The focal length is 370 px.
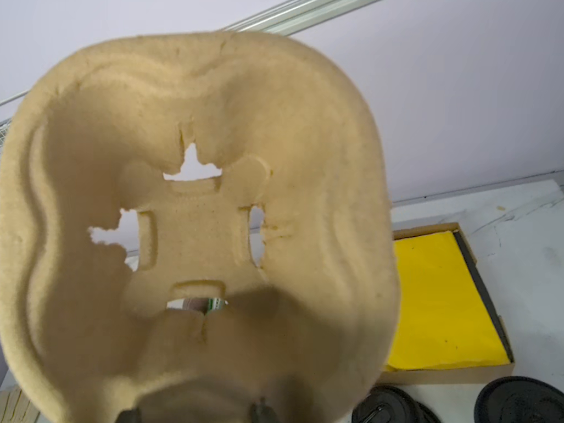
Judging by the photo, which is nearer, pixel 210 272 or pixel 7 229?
pixel 7 229

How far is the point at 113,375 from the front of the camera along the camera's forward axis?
0.317 ft

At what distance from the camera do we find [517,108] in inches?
26.11

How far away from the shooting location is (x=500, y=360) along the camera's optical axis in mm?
522

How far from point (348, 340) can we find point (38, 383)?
0.079 m

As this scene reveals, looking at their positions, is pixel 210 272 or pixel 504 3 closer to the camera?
pixel 210 272

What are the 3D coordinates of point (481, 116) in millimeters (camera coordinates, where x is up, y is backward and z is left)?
(137, -670, -295)

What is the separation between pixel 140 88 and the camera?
3.96 inches

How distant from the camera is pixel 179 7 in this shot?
19.87 inches

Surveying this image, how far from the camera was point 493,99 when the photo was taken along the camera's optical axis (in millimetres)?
648

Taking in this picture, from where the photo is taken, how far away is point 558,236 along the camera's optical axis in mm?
662

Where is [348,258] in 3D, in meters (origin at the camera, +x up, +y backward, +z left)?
(-0.011, -0.101, -0.015)

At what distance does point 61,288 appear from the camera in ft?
0.299

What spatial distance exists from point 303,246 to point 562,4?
60.7 centimetres

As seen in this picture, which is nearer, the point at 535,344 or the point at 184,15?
the point at 184,15

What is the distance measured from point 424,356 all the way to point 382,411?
87 millimetres

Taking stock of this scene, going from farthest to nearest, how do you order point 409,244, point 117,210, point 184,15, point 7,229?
1. point 409,244
2. point 184,15
3. point 117,210
4. point 7,229

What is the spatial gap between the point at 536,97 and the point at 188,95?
2.233 ft

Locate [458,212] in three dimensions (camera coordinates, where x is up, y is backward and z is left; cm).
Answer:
(-0.3, -72.7, -28.6)

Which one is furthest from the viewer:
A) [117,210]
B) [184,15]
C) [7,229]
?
[184,15]

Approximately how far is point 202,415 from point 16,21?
0.642 m

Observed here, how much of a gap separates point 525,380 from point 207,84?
0.466 metres

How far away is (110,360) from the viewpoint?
9.9 cm
